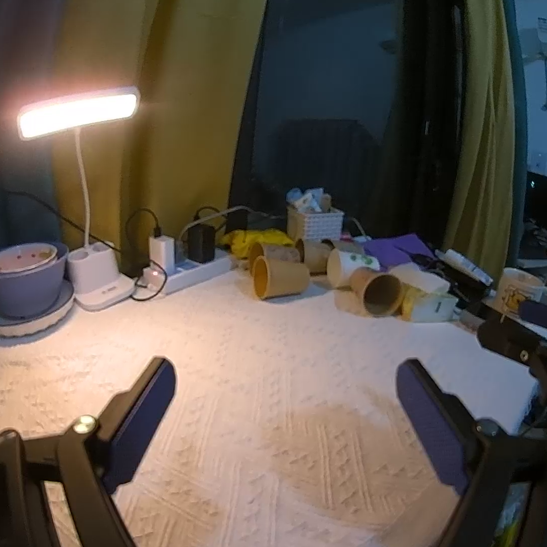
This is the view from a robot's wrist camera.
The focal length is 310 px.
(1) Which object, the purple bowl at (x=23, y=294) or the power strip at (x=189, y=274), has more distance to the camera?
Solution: the power strip
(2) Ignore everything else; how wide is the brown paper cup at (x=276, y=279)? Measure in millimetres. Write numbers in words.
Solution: sixty-two millimetres
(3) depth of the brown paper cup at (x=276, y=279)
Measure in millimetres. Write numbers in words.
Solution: five hundred six millimetres
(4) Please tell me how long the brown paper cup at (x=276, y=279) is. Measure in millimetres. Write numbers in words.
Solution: one hundred one millimetres
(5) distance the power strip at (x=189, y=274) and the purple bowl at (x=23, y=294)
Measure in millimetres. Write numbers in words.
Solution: two hundred ninety-nine millimetres
